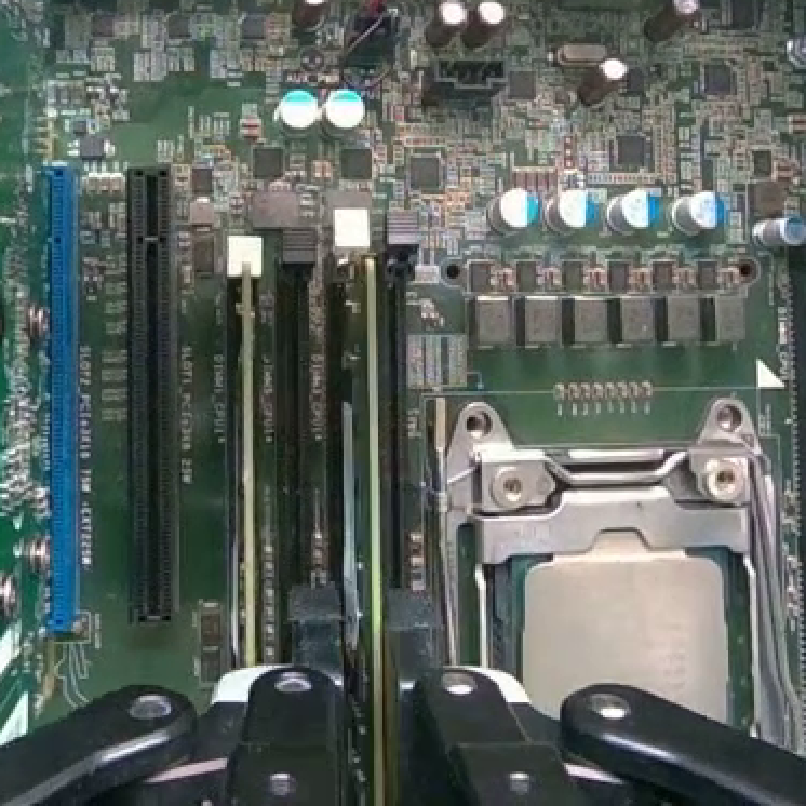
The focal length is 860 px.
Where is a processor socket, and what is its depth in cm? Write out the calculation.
Location: (623, 590)
Endpoints: (472, 577), (779, 572)
Apparent span = sqrt((779 - 472)^2 + (577 - 572)^2) = 307 px
Physical span ≈ 6.7 cm
Depth = focal length * physical span / apparent span = 860 * 6.7 / 307 = 18.8 cm
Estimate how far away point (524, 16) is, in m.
0.187
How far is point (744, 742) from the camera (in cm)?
9.4
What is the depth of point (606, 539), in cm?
17.7
